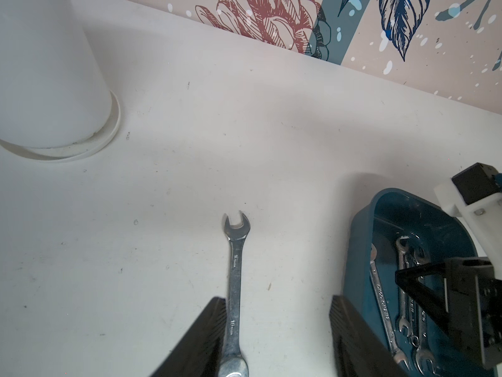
in the cam frame, jaws up or down toward the big wrench @ (422, 355)
Answer: down
How far left/right must the TCP travel to sit in line with the big wrench @ (422, 355)?
Answer: 18.1cm right
Tool tip moves 5cm along its heading. Still short of the big wrench @ (422, 355) afterwards? (Y/N)
Answer: Y
